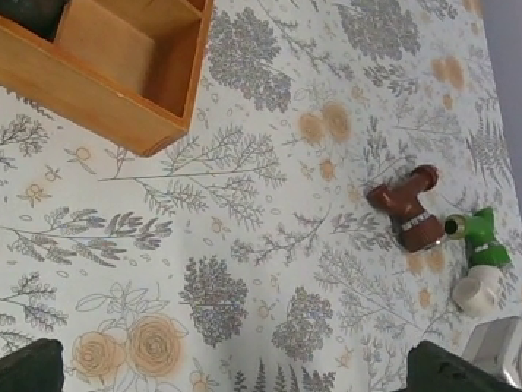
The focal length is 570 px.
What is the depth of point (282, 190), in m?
0.460
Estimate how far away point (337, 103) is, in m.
0.530
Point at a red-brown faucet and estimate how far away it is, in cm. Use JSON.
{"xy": [415, 227], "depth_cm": 53.8}
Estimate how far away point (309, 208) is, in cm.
47.7
